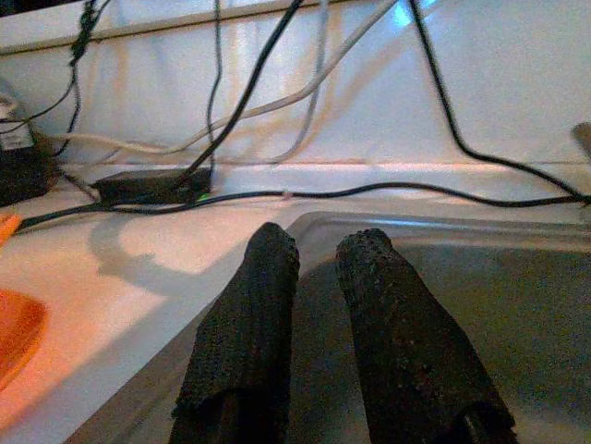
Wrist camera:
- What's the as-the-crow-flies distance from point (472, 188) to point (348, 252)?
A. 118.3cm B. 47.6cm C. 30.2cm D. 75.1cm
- C
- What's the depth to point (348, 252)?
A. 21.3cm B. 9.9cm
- B
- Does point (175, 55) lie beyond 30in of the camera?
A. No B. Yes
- A
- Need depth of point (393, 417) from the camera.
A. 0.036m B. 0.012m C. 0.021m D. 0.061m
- D
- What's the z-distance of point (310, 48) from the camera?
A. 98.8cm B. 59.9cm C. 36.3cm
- C
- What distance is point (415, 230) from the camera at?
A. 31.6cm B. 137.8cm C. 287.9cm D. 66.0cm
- A
